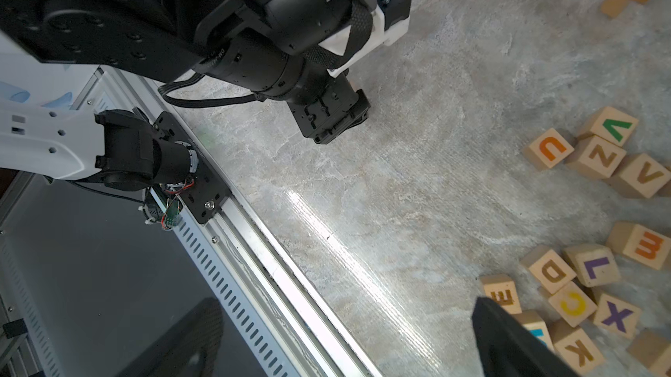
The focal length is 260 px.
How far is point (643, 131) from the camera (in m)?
0.276
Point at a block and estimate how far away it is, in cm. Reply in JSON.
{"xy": [542, 261], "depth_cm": 26.3}
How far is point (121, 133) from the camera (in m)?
0.323
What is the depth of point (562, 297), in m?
0.255
